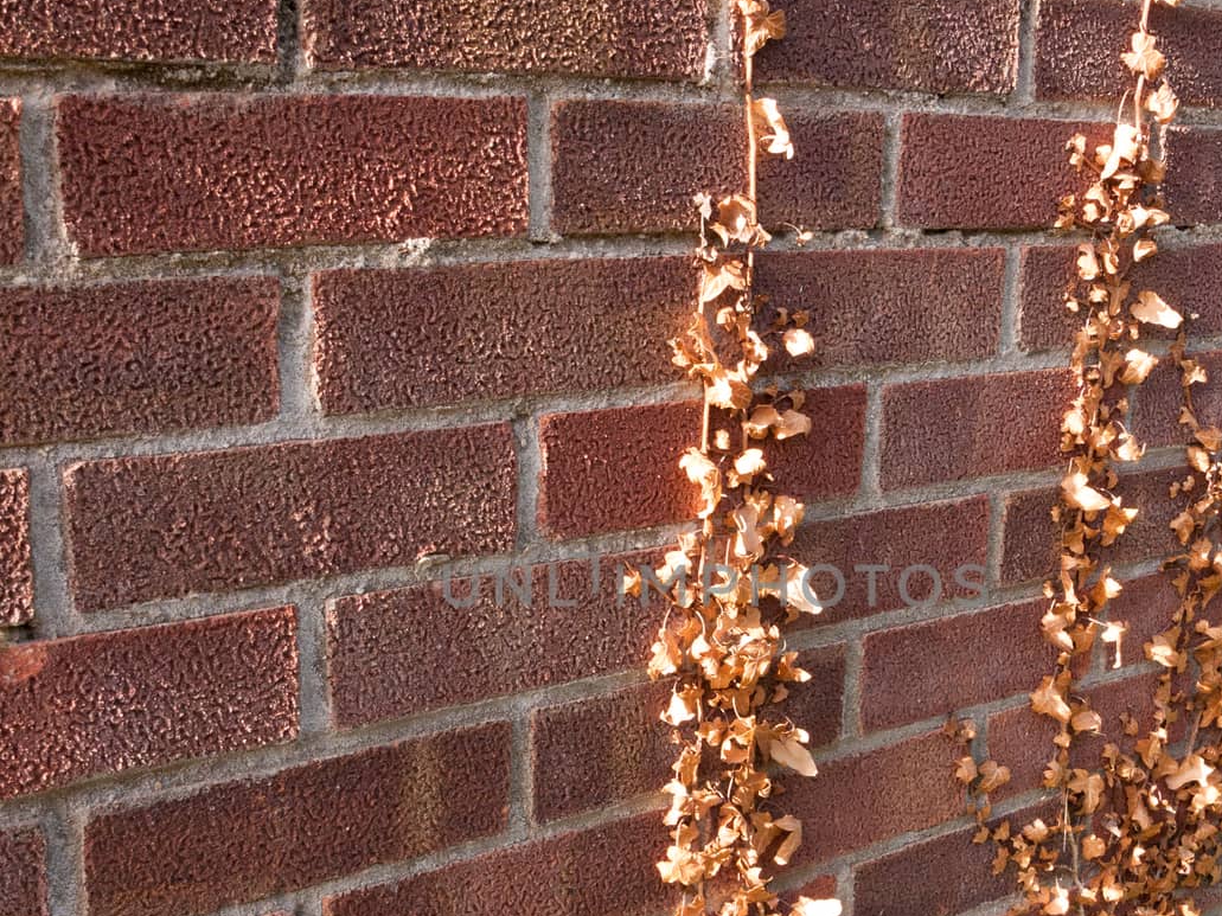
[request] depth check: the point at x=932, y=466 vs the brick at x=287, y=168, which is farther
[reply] point at x=932, y=466
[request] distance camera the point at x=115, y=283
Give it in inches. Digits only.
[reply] 36.2
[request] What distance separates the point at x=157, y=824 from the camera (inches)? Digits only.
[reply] 38.4
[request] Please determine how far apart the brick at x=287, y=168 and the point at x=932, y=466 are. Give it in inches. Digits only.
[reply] 16.5
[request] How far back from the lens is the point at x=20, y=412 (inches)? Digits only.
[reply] 35.8
